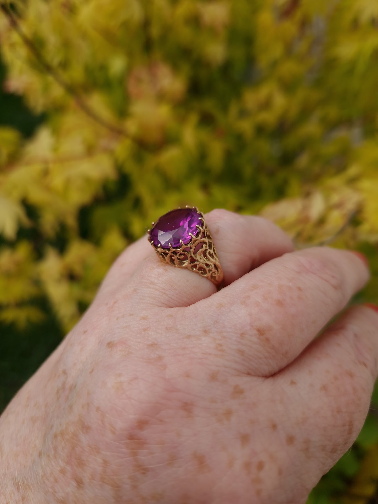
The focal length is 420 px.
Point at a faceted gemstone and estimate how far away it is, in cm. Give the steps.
Pixel: (175, 227)
Opposite edges: (151, 240), (199, 215)
Span in the image = √((199 − 151)² + (240 − 215)²) = 54 px
True span ≈ 1.4 cm
Distance from the camera = focal length × true span ÷ span in the image = 420 × 1.4 ÷ 54 = 10.9 cm
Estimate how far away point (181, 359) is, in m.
0.091
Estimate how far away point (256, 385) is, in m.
0.092
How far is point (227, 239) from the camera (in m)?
0.111
